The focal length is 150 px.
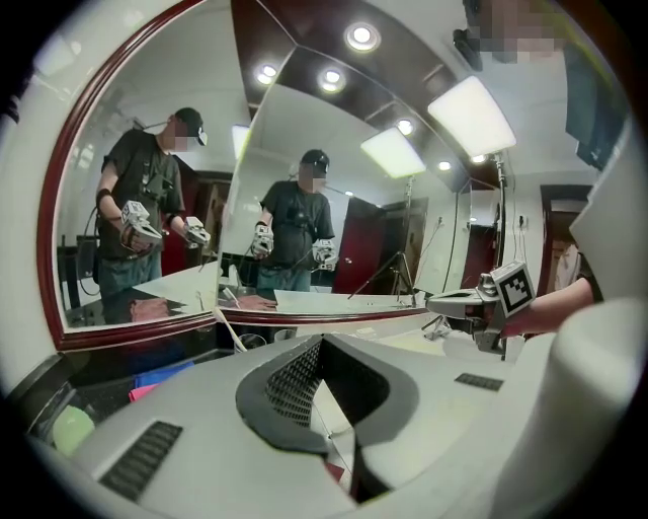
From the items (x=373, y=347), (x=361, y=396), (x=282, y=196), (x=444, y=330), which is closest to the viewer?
(x=361, y=396)

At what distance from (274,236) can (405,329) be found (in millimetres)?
944

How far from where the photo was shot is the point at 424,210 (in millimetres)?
1592

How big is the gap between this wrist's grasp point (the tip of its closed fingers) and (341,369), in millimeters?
34

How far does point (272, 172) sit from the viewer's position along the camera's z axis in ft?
5.443

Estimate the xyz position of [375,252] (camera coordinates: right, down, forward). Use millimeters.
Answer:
(804, -56, 2200)

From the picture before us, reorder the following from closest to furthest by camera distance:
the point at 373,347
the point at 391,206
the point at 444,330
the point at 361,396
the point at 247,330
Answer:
the point at 361,396
the point at 373,347
the point at 247,330
the point at 444,330
the point at 391,206

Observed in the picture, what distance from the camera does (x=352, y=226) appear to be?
6.512 ft

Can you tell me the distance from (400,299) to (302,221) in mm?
1145

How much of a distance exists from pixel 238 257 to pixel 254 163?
1.125 metres

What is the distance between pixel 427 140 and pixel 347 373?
1.363m

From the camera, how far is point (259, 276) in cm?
98.3

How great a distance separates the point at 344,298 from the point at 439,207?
57.89 inches

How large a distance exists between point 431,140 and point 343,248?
147.3cm

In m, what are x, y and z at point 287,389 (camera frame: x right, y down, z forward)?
(-0.018, 0.071, 0.065)

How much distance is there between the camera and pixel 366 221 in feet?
6.793

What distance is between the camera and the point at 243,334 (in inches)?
14.87

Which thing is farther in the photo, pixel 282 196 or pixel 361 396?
pixel 282 196

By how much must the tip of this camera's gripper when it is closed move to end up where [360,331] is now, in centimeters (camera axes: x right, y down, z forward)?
(13.0, 20.9, 38.1)

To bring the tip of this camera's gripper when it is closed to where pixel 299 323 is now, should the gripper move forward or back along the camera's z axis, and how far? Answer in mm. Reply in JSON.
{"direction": "forward", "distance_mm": 328}

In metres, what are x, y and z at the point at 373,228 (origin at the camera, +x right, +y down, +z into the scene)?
(0.758, -0.411, 2.142)

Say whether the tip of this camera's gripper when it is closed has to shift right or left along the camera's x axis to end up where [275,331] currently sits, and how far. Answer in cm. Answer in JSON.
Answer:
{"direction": "left", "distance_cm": 14.2}

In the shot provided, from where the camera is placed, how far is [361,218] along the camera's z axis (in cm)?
203.7

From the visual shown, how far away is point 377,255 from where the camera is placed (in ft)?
7.308

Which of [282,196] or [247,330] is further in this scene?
[282,196]

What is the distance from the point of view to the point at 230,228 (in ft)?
5.051

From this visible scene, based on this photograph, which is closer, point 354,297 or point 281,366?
point 281,366
